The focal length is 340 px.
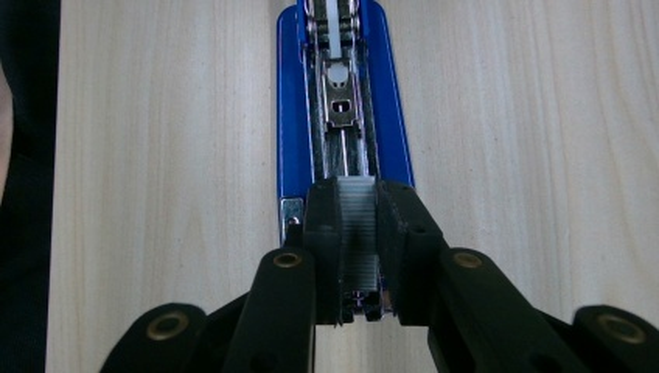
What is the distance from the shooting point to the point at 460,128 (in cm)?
15.1

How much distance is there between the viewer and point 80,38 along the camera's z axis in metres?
0.160

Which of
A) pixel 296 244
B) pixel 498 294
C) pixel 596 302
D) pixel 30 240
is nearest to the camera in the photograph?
pixel 498 294

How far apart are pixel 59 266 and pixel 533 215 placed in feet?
0.690

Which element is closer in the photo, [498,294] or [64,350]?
[498,294]

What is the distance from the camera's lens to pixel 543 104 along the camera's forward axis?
0.496 feet

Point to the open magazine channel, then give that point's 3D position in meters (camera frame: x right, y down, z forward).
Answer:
(342, 148), at (0.005, -0.014, 0.128)

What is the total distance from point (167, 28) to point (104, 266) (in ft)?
0.371

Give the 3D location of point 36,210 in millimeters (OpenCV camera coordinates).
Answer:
(-152, 13, 174)

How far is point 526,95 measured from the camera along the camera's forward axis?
152mm

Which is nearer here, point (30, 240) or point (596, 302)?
point (596, 302)

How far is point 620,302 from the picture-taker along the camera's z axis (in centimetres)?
14.1

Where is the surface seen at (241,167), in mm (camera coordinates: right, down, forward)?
(-39, -9, 151)

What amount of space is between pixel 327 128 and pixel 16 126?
0.170 m

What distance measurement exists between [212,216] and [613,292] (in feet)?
0.574

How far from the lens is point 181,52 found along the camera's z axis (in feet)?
0.517

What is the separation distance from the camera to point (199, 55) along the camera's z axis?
157mm

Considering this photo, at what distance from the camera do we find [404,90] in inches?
6.02
